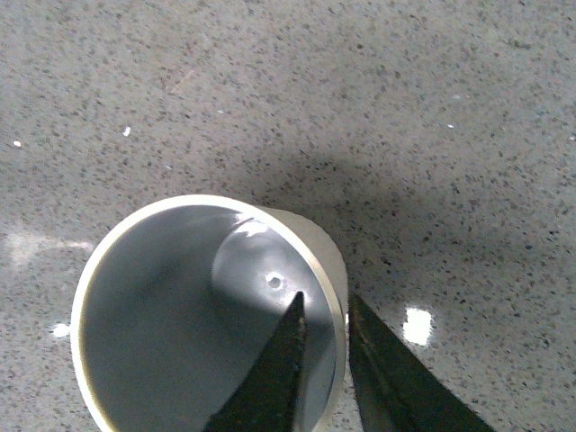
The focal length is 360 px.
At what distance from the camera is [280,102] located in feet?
0.624

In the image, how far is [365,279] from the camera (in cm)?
18.3

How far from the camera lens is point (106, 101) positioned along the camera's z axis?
21.1 cm

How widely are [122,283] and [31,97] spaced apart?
0.584 feet

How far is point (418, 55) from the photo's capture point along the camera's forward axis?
0.176m

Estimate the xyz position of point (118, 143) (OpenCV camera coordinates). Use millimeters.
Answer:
(-100, -45, 210)

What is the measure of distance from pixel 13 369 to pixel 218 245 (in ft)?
0.559

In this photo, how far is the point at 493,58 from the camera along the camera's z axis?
0.554ft

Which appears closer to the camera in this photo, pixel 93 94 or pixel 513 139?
pixel 513 139

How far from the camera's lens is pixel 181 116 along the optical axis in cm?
20.2

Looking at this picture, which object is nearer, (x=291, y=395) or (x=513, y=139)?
(x=291, y=395)

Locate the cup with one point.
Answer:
(181, 298)

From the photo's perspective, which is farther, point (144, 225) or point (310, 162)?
point (310, 162)

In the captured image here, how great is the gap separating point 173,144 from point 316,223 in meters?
0.093

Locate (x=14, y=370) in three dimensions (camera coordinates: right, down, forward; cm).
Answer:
(-17.5, 9.6, 22.7)

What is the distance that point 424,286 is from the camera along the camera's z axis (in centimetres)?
17.7

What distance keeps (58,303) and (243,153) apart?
14.9cm

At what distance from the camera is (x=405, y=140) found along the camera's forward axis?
0.583ft
